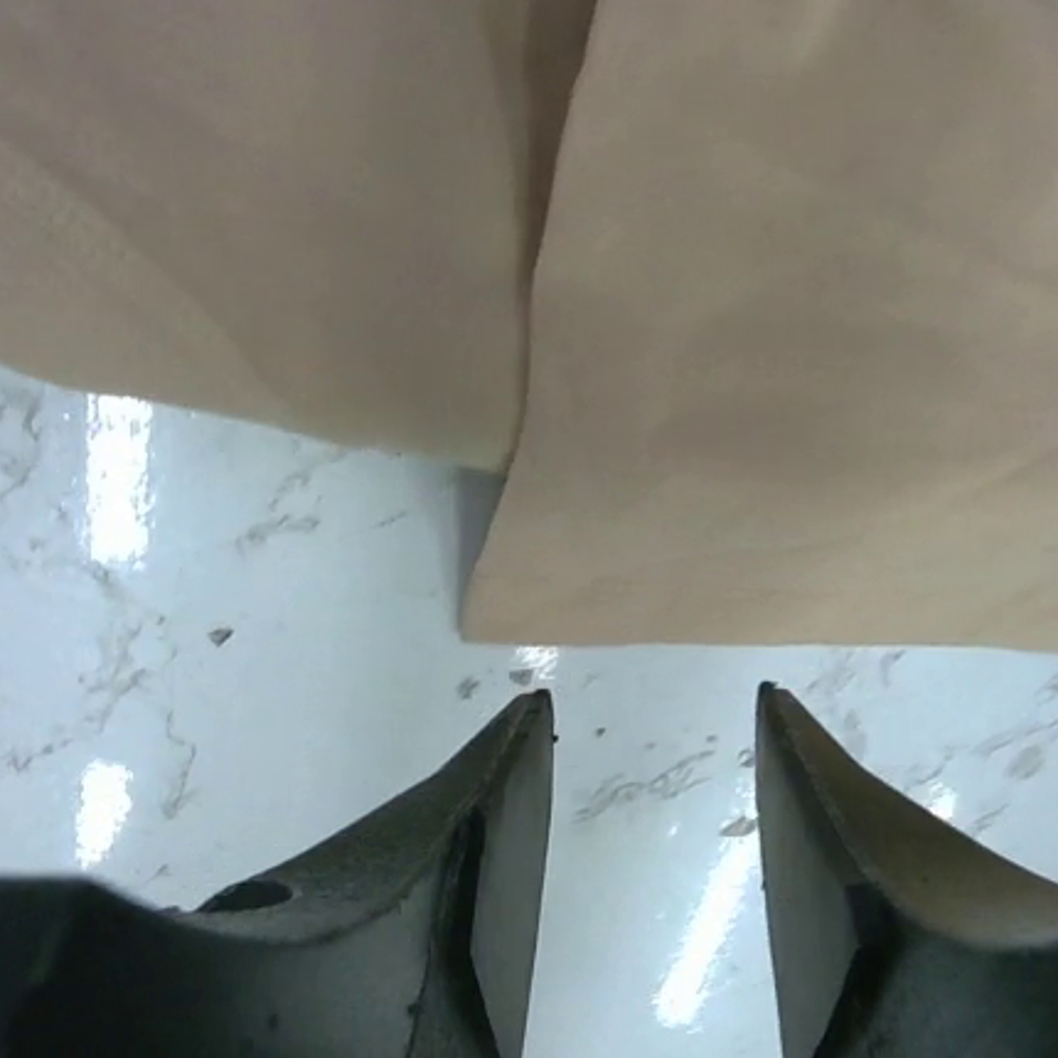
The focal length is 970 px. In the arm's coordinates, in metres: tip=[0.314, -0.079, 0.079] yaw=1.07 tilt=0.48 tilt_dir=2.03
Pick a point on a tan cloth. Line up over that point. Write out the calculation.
Tan cloth: at (938, 306)
Spot straight below the gripper: (571, 557)
Offset right in the picture: about 0.075 m
Offset up in the picture: about 0.047 m
Picture right, in the arm's axes = (cos(yaw), sin(yaw)) = (cos(1.07), sin(1.07)) = (0.480, 0.877)
Picture up, in the arm's axes = (-sin(yaw), cos(yaw)) = (-0.877, 0.480)
Move = offset right * picture right + offset up * picture up = 0.075 * (0.480, 0.877) + 0.047 * (-0.877, 0.480) = (-0.005, 0.088) m
Target = tip + move = (0.314, -0.079) + (-0.005, 0.088) = (0.309, 0.009) m
Length of the move = sqrt((-0.005)^2 + 0.088^2) = 0.088 m
Lined up before the move (within 0.02 m)? 0.088 >= 0.02, so no
